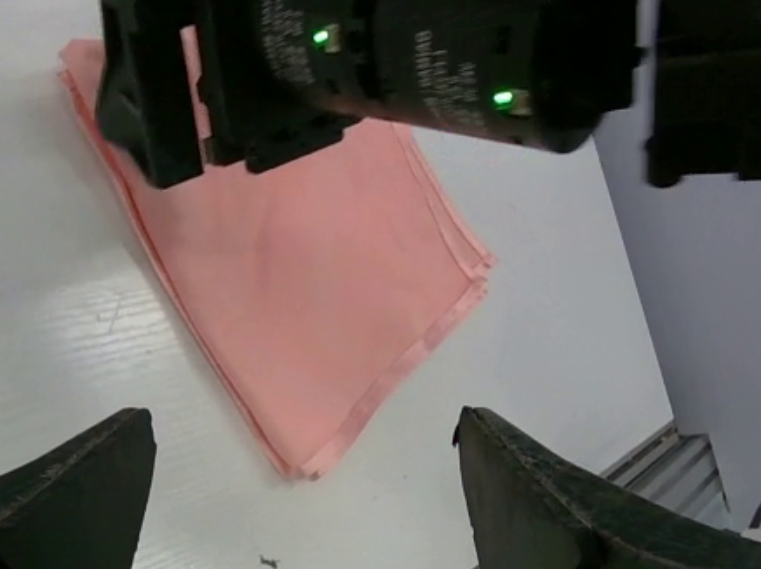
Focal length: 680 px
<question>Report the distance the cloth at x=317, y=274 lies ahead of the fingertips along the gripper's heading. Answer in inches.</question>
<answer>8.4</answer>
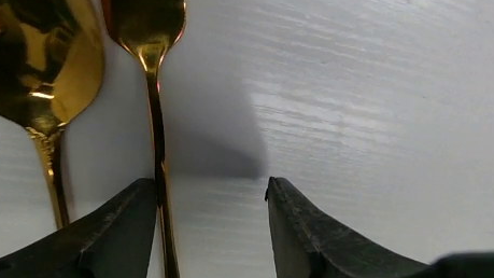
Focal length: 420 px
<question>Report the distance the gold fork at x=144, y=9 lies ahead of the fingertips along the gripper's heading. Answer in inches.</question>
<answer>0.8</answer>
